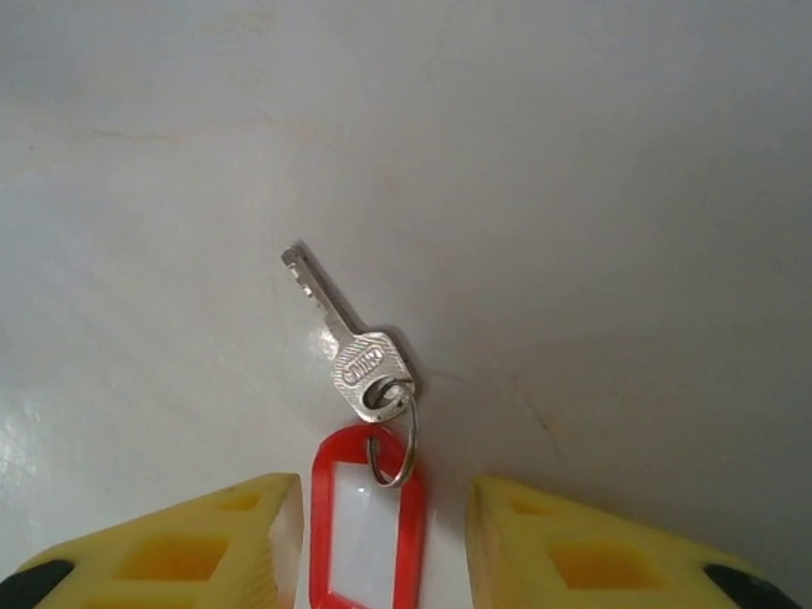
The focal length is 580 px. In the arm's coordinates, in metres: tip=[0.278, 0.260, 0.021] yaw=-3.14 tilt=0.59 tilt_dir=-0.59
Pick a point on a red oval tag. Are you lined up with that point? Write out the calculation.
Red oval tag: pixel (368, 537)
Spot straight below the gripper: (403, 484)
Error right in the picture ≈ -0.006 m
Error up in the picture ≈ -0.011 m
Picture right, in the arm's axes = (cos(yaw), sin(yaw)) = (cos(-3.14), sin(-3.14)) = (-1.000, -0.002)
Picture up, in the arm's axes = (-sin(yaw), cos(yaw)) = (0.002, -1.000)
Move = error right × picture right + error up × picture up = -0.006 × (-1.000, -0.002) + (-0.011) × (0.002, -1.000) = (0.006, 0.011) m
New position = tip + move = (0.278, 0.260) + (0.006, 0.011) = (0.284, 0.271) m
Length of the move = √(0.006² + 0.011²) = 0.013 m
Lined up (within 0.02 m)? 0.013 < 0.02, so yes
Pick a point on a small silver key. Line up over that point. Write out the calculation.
Small silver key: pixel (346, 336)
Spot straight below the gripper: (403, 484)
Error right in the picture ≈ -0.012 m
Error up in the picture ≈ 0.025 m
Picture right, in the arm's axes = (cos(yaw), sin(yaw)) = (cos(-3.14), sin(-3.14)) = (-1.000, -0.002)
Picture up, in the arm's axes = (-sin(yaw), cos(yaw)) = (0.002, -1.000)
Move = error right × picture right + error up × picture up = -0.012 × (-1.000, -0.002) + 0.025 × (0.002, -1.000) = (0.012, -0.025) m
New position = tip + move = (0.278, 0.260) + (0.012, -0.025) = (0.290, 0.235) m
Length of the move = √(0.012² + (-0.025)²) = 0.028 m
Already lined up (within 0.02 m)? 0.028 ≥ 0.02, so no
